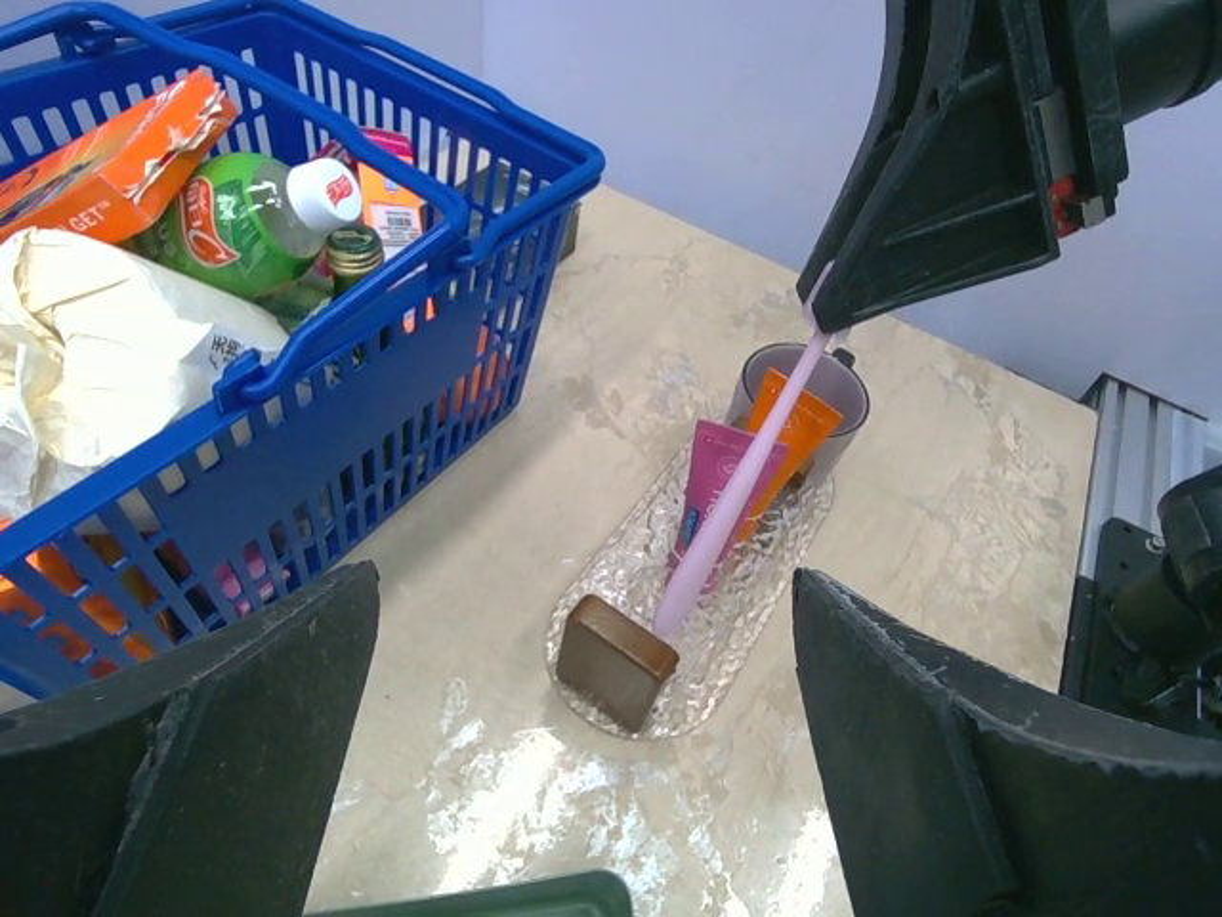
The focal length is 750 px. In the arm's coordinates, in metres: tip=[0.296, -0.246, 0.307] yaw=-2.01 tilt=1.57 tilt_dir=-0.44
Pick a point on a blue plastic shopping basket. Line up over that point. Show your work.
Blue plastic shopping basket: pixel (256, 491)
Spot straight below the gripper: (534, 875)
Offset right in the image ≈ -0.140 m
Offset up in the image ≈ 0.139 m
Image right, in the arm's axes = (cos(yaw), sin(yaw)) = (cos(-2.01), sin(-2.01)) = (-0.425, -0.905)
Image up, in the arm's axes = (-sin(yaw), cos(yaw)) = (0.905, -0.425)
Move = offset right * image right + offset up * image up = -0.140 * (-0.425, -0.905) + 0.139 * (0.905, -0.425) = (0.185, 0.068) m
New position = tip + move = (0.296, -0.246) + (0.185, 0.068) = (0.481, -0.178) m
Distance to move = sqrt(0.185^2 + 0.068^2) = 0.197 m
Already lined up (within 0.02 m)? 0.197 >= 0.02, so no
